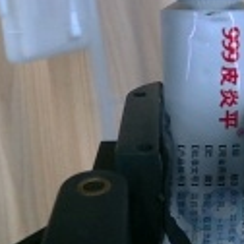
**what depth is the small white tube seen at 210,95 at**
around 8.8 centimetres

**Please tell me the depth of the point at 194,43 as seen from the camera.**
around 8.6 centimetres

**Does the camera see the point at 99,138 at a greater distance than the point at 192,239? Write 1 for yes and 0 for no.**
1

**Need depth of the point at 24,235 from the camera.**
around 26.9 centimetres

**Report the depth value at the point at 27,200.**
around 26.8 centimetres

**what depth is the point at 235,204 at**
around 9.1 centimetres

